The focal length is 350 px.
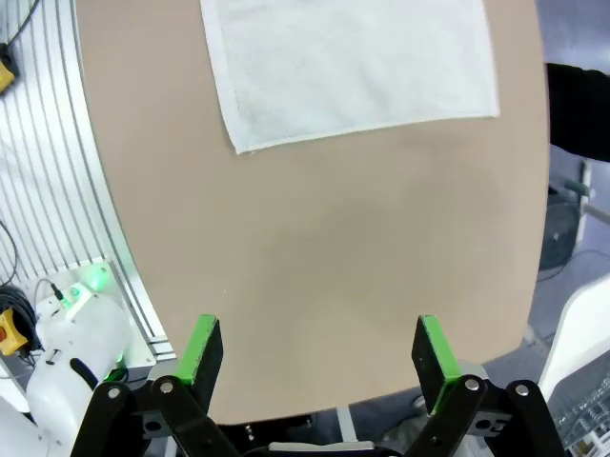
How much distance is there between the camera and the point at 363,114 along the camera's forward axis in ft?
1.212

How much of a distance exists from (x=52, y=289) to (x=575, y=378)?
119.7 centimetres

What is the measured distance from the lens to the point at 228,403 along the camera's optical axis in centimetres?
51.3

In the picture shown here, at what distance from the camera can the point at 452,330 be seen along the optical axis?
51.0 centimetres

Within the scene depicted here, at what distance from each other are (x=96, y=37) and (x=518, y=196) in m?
0.592

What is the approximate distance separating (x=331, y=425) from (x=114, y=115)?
79.65 inches

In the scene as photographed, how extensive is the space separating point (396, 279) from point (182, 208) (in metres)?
0.291

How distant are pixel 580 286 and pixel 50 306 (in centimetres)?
262.5

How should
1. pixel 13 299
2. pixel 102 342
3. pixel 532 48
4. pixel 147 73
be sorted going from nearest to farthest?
1. pixel 147 73
2. pixel 532 48
3. pixel 102 342
4. pixel 13 299

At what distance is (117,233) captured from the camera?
20.78 inches

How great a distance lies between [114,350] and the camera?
0.523m

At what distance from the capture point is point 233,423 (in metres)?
0.533

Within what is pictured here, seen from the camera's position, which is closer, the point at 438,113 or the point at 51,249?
the point at 438,113

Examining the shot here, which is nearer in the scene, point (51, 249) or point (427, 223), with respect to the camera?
point (427, 223)

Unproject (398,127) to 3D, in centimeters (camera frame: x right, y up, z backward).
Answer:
(10.8, 12.8, -38.0)

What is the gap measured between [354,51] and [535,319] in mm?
2133

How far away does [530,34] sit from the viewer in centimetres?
34.3

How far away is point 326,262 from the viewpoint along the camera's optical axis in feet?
1.423

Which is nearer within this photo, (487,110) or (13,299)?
(487,110)

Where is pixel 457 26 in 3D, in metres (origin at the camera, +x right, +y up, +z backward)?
(0.184, 0.255, -0.335)

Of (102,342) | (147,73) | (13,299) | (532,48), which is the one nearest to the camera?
(147,73)

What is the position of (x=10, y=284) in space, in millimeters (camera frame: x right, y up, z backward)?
(-633, -103, -534)

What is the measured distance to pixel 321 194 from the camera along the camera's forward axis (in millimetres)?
400
